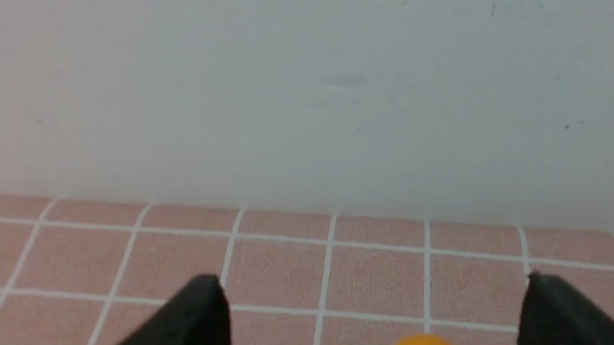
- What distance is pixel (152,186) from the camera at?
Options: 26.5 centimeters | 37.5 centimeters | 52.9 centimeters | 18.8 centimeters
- 37.5 centimeters
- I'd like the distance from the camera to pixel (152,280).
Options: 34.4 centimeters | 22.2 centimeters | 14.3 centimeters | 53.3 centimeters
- 34.4 centimeters
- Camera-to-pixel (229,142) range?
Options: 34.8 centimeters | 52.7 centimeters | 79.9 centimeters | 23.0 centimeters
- 34.8 centimeters
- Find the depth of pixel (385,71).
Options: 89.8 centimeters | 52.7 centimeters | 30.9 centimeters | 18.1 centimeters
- 30.9 centimeters
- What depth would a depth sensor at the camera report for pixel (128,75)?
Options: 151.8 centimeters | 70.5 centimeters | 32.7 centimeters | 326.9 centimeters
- 32.7 centimeters
